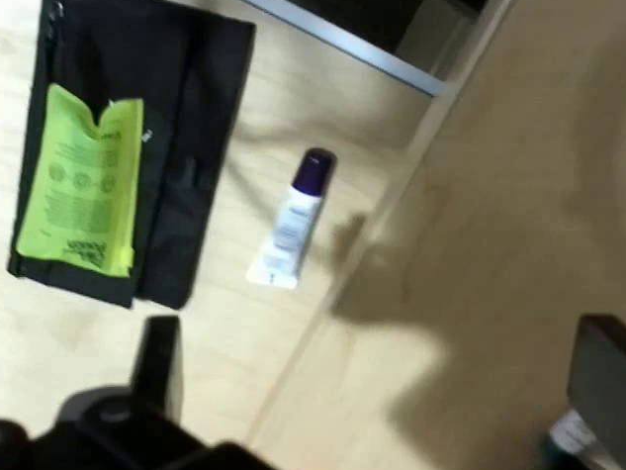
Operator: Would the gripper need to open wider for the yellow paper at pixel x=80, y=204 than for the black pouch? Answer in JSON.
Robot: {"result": "no"}
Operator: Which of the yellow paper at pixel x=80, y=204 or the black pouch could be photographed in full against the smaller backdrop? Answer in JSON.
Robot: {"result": "the yellow paper"}
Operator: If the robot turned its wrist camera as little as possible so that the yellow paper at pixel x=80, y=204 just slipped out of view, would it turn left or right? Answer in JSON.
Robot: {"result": "right"}
